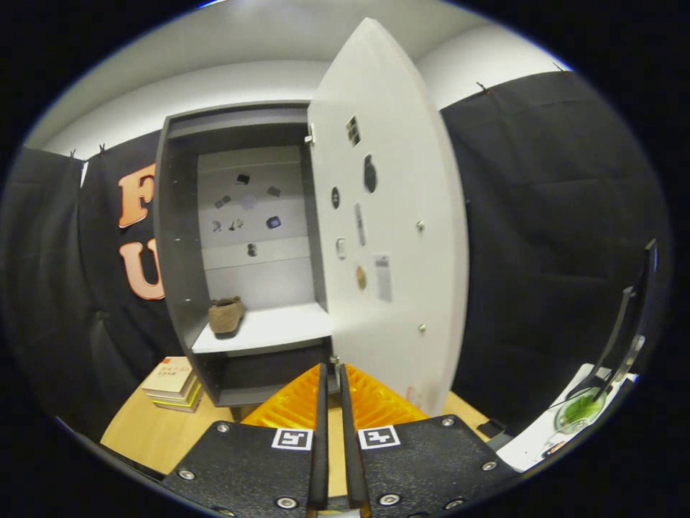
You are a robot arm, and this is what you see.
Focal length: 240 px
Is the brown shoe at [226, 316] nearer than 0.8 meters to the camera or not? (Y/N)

Y

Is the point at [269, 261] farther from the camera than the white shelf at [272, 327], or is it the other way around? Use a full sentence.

Given the point at [269, 261] and the white shelf at [272, 327], the farther one from the lens is the point at [269, 261].

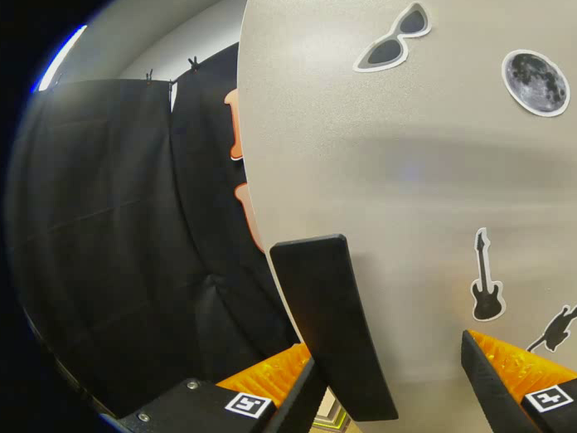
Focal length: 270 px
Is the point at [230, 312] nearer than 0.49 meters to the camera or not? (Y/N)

N

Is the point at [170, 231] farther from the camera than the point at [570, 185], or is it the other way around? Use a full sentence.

Given the point at [170, 231] and the point at [570, 185], the farther one from the lens is the point at [170, 231].

